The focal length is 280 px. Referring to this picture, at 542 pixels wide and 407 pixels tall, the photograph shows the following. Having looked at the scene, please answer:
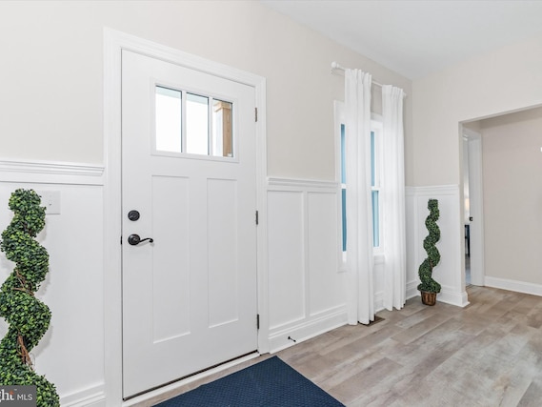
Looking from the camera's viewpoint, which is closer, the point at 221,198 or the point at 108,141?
the point at 108,141

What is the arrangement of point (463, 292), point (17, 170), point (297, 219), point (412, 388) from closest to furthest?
point (17, 170) < point (412, 388) < point (297, 219) < point (463, 292)

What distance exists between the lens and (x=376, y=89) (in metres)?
3.22

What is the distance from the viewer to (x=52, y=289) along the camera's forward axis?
1.52m

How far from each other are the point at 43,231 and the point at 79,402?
96cm

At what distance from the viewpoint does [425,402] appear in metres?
1.64

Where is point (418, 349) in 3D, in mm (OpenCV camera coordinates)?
(1186, 1169, 2245)

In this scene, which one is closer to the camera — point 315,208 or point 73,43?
point 73,43

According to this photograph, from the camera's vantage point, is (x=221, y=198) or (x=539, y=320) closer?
(x=221, y=198)

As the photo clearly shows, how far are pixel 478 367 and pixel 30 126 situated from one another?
319 centimetres

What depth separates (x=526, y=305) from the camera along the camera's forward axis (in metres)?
3.21

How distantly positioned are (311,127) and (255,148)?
2.20ft

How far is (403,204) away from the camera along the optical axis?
3220mm

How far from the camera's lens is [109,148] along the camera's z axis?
1675 mm

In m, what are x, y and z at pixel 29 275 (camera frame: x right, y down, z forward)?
(-1.04, 0.31, 1.23)

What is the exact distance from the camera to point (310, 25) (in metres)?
2.57

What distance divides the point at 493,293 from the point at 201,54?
4.46 meters

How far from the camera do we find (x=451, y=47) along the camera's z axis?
9.78 feet

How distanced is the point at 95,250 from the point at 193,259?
58 centimetres

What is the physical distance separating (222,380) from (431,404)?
127cm

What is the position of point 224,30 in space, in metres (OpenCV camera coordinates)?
(-0.35, -1.29, 2.11)

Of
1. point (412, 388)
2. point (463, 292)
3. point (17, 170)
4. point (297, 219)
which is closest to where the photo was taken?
point (17, 170)

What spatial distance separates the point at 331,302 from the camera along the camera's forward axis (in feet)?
8.87
